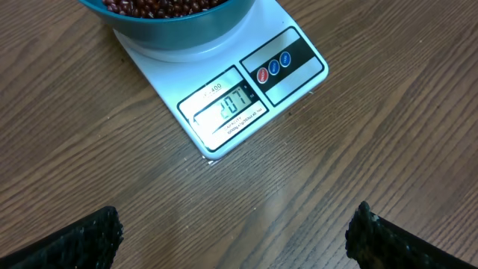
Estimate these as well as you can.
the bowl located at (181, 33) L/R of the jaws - left
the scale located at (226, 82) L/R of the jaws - left
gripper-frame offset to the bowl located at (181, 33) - left by 1.6 inches, up by 2.4 inches, forward by 4.4 inches
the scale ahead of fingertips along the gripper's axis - 6.2 inches
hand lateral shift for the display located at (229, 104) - left by 0.4 inches
